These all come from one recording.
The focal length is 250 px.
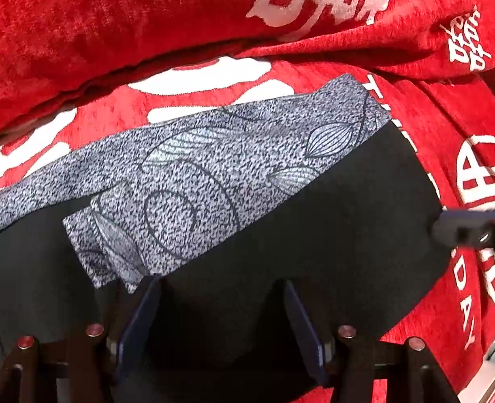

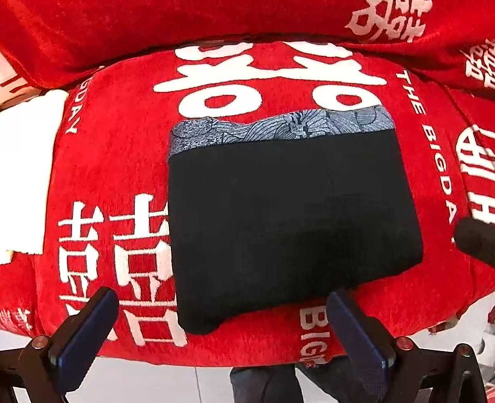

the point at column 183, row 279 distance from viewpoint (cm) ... 22.5
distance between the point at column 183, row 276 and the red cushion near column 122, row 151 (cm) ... 21.3
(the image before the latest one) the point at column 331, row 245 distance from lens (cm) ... 12.6
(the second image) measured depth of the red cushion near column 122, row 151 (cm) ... 32.6
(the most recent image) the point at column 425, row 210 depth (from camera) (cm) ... 31.3
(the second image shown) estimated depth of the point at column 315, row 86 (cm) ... 35.8
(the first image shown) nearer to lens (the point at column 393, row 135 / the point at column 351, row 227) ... point at column 351, row 227
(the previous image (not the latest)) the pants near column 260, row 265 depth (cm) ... 11.8
